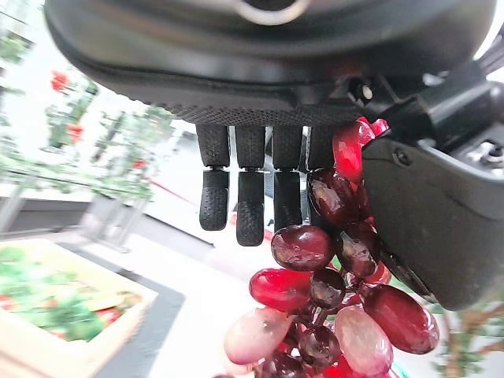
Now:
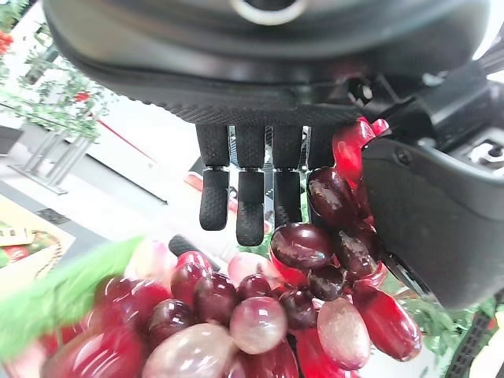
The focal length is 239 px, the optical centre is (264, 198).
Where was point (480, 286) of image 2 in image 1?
on the gripper
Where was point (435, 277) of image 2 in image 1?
on the gripper
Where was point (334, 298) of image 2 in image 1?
moved
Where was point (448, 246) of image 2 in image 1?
on the gripper
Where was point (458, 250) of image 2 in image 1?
on the gripper
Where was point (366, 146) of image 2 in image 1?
on the gripper
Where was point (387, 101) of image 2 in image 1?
on the gripper
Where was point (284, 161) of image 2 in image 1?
on the gripper
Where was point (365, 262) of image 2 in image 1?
moved
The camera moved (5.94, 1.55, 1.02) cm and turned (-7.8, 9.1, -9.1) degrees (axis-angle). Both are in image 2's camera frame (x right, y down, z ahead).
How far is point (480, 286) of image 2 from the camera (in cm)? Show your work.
Same point in image 1: it moves with the camera, so can't triangulate
Depth by eye ≈ 6.3 cm
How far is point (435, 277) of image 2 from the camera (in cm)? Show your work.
Same point in image 1: it moves with the camera, so can't triangulate
Depth by eye ≈ 7.2 cm
